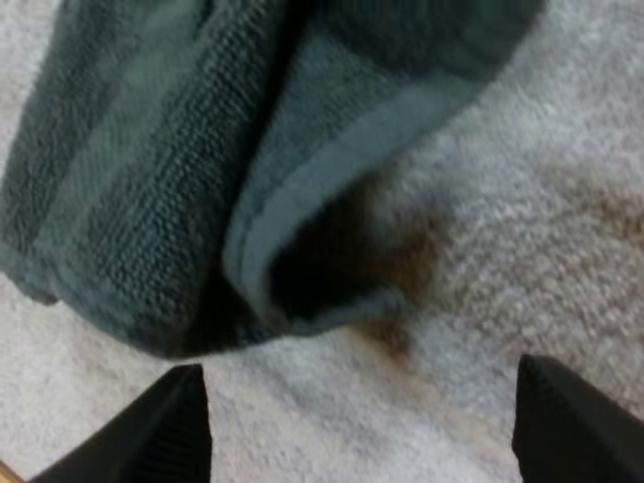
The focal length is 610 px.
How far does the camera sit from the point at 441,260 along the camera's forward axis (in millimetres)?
147

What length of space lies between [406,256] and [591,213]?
42mm

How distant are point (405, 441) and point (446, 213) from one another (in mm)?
59

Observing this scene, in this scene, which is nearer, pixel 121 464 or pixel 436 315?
pixel 121 464

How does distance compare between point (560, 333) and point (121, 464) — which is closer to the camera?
point (121, 464)

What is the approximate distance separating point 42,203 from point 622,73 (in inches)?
5.99

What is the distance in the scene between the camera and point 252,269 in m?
0.154

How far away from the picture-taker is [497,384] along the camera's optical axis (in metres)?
0.146

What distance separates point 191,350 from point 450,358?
69mm

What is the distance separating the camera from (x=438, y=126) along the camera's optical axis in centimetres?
14.1

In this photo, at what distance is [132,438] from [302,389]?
0.088 meters

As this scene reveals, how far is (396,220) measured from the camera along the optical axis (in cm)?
15.0

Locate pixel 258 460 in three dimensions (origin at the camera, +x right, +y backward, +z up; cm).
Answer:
(-2.0, -17.7, -6.0)

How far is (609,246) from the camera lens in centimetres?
13.2

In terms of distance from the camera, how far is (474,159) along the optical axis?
0.140 m

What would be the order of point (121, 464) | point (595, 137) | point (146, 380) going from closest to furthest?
1. point (121, 464)
2. point (595, 137)
3. point (146, 380)

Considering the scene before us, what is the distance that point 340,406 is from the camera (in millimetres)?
163

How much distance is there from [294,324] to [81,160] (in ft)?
0.247

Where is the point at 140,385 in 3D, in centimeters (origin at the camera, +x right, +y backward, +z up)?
(-5.9, -19.2, -4.2)

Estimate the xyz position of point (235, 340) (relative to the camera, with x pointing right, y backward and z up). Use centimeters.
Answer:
(-2.6, -16.9, -2.5)

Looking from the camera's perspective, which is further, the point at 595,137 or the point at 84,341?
the point at 84,341

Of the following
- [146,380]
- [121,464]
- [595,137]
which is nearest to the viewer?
[121,464]

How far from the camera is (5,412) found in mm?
217
